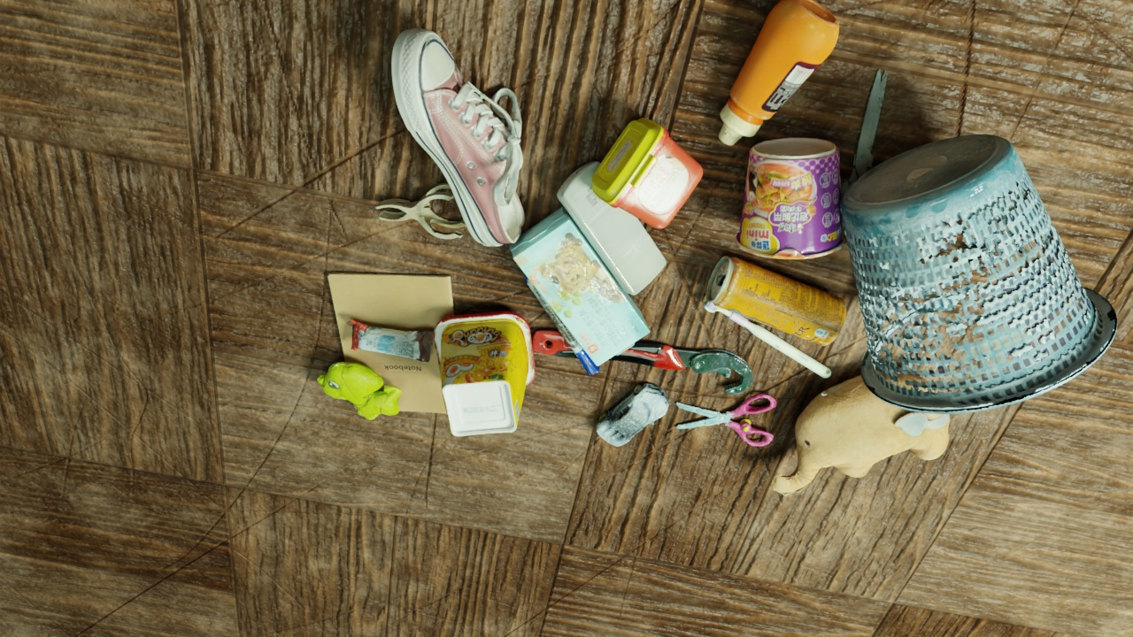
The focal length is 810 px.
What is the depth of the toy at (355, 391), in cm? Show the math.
Endpoints: (328, 368), (398, 413)
Real size ≈ 10.4 cm
Size in pixels = √((398 − 328)² + (413 − 368)²) = 83 px
Depth = focal length × real size / size in pixels = 810 × 10.4 / 83 = 101.5 cm
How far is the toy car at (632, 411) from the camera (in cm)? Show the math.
Endpoints: (604, 440), (663, 390)
Real size ≈ 9.7 cm
Size in pixels = √((663 − 604)² + (440 − 390)²) = 77 px
Depth = focal length × real size / size in pixels = 810 × 9.7 / 77 = 102.0 cm
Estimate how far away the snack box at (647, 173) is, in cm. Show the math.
Endpoints: (665, 129), (610, 205)
Real size ≈ 9.4 cm
Size in pixels = √((665 − 610)² + (205 − 129)²) = 94 px
Depth = focal length × real size / size in pixels = 810 × 9.4 / 94 = 81.0 cm
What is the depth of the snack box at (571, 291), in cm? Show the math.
Endpoints: (534, 225), (622, 353)
Real size ≈ 17.2 cm
Size in pixels = √((622 − 534)² + (353 − 225)²) = 155 px
Depth = focal length × real size / size in pixels = 810 × 17.2 / 155 = 89.9 cm
